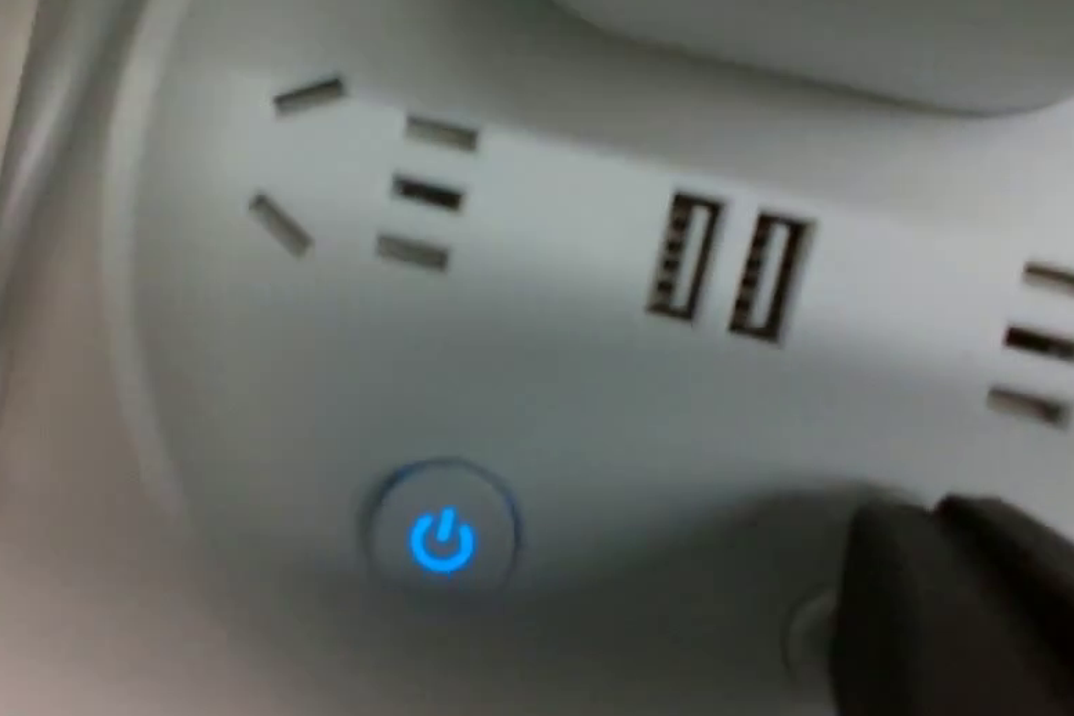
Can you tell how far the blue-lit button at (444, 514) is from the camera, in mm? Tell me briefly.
The depth of the blue-lit button at (444, 514) is 129 millimetres.
